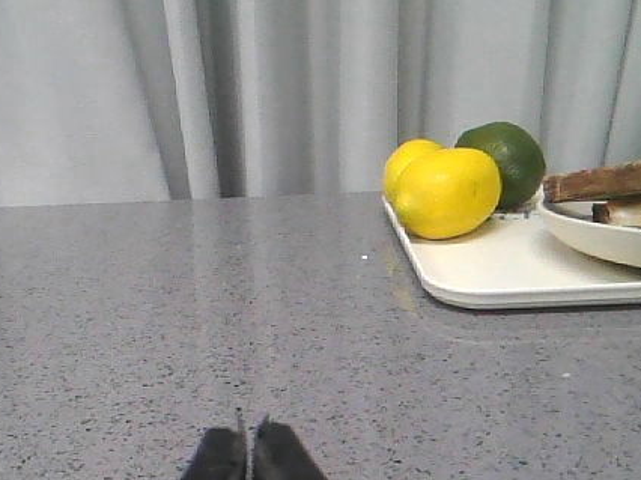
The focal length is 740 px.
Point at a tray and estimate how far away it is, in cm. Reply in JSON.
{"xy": [501, 267], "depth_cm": 46.8}
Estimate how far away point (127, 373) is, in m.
0.368
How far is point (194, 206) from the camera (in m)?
0.688
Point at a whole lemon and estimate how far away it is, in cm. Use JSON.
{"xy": [447, 191], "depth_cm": 49.9}
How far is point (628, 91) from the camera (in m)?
0.666
